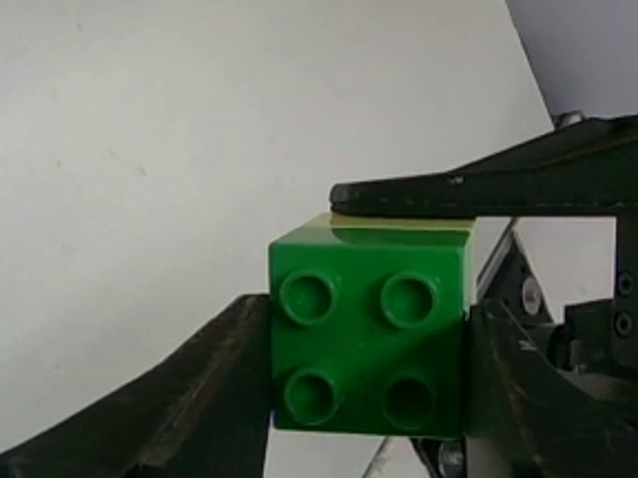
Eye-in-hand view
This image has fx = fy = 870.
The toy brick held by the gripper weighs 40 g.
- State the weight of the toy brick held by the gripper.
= 40 g
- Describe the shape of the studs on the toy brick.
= The studs are round, like short cylinders with hollow centres.
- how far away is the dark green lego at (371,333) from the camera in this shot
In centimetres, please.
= 13.5
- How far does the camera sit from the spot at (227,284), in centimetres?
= 43.0
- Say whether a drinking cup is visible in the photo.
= No, there is no cup.
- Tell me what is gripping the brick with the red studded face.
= The studded face is green, not red; black gripper fingers hold it.
